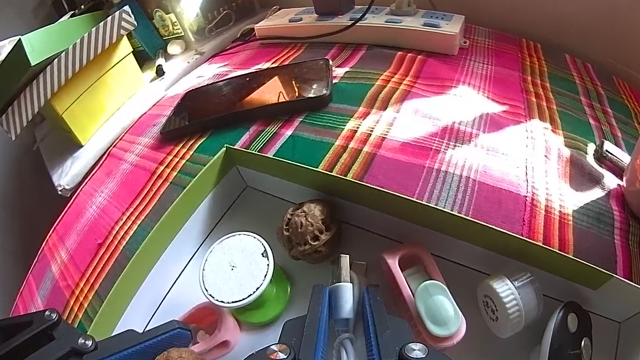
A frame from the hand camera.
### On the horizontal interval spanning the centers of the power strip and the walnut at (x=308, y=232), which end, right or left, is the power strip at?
right

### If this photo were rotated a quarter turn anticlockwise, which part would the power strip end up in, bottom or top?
top

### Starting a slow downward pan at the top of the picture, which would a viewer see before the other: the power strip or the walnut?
the power strip

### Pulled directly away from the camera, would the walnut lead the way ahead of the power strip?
no

